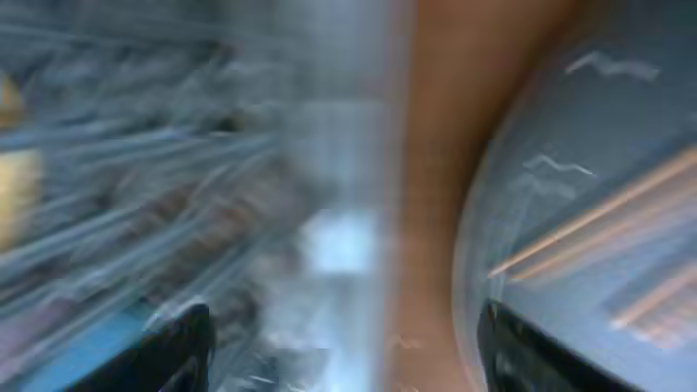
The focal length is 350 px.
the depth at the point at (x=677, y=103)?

146 mm

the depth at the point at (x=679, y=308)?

173 mm

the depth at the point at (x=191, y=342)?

82 mm

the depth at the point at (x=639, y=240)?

168 mm

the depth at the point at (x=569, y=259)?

179 mm

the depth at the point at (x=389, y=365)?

232 mm

